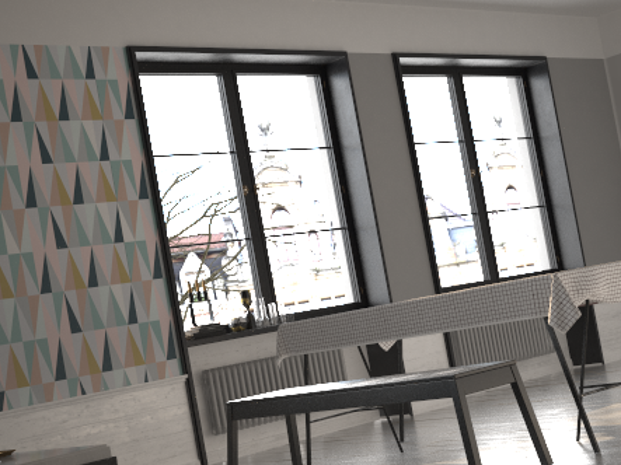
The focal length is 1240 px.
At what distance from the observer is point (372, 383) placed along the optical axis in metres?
5.36

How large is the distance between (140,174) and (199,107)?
40.0 m

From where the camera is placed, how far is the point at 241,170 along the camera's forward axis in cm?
833

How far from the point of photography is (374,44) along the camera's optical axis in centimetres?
909

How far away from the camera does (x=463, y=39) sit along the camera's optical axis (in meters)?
9.75

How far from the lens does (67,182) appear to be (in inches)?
285

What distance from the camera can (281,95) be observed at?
1967 inches

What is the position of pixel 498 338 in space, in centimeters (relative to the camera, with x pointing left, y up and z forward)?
(-148, -83, 968)

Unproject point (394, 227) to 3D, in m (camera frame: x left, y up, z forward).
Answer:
(-0.61, 0.03, 8.89)

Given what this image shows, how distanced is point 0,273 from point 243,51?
2316 millimetres

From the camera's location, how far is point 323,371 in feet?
27.8

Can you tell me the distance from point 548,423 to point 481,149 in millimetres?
51464

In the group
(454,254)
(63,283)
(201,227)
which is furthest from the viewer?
(454,254)

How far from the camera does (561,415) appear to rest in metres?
6.91

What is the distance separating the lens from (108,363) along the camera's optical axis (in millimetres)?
7204

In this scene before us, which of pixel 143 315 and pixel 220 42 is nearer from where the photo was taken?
pixel 143 315

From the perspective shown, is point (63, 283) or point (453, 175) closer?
point (63, 283)

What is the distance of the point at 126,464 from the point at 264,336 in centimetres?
152

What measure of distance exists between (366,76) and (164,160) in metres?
37.3

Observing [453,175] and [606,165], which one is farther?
[453,175]

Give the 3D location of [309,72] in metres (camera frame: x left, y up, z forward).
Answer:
(0.01, 1.14, 8.88)

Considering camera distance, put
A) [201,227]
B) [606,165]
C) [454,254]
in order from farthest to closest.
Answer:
[454,254] → [201,227] → [606,165]

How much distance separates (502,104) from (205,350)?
52.3 meters
